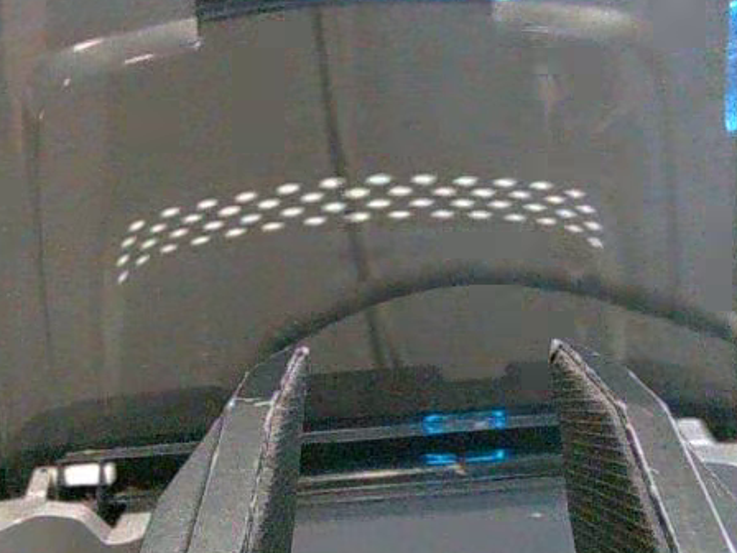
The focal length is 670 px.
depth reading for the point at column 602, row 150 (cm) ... 36.7
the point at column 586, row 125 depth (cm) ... 36.4
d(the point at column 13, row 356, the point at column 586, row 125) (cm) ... 34.7
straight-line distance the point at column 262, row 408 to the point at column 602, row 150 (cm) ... 32.4
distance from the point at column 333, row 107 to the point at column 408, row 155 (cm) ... 4.8
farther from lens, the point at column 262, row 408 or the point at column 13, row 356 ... point at column 13, row 356
